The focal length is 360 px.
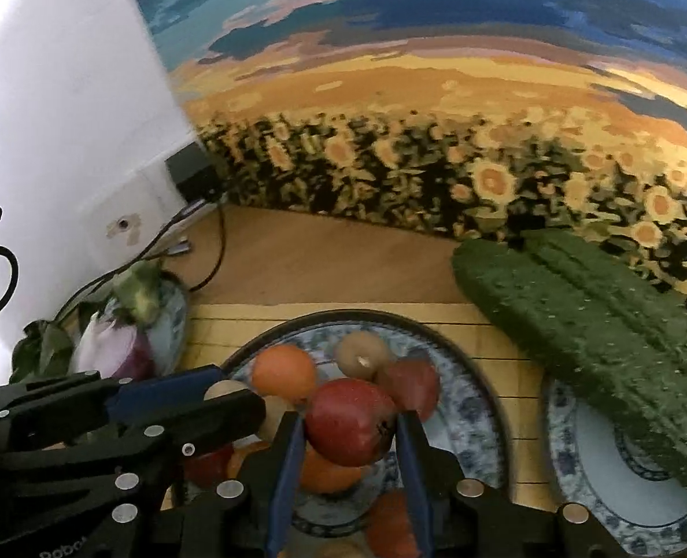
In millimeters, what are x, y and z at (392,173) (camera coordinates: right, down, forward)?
(33, -73, 236)

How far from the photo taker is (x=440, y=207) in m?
0.234

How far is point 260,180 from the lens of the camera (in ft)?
1.053

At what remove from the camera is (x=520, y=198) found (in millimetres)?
192

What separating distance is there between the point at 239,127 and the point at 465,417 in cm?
27.8

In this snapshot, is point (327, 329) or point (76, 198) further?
point (76, 198)

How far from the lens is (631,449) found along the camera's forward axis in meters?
0.115

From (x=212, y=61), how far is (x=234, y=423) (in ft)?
0.866

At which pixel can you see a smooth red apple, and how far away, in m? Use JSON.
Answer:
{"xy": [352, 429], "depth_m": 0.102}

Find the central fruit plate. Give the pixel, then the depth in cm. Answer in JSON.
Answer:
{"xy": [473, 405], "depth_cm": 15.0}

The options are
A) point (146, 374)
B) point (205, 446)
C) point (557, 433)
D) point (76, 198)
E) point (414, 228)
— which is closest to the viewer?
point (205, 446)

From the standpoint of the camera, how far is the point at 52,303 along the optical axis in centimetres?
32.0

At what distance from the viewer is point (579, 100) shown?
5.11 inches

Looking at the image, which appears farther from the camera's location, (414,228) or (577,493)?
(414,228)

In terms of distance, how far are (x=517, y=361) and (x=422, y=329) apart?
0.185 feet

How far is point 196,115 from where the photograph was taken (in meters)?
0.294

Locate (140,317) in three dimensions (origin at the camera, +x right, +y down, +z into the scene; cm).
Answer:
(-16.5, 2.6, 25.4)

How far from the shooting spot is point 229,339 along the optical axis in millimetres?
238

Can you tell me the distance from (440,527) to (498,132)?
0.186 meters
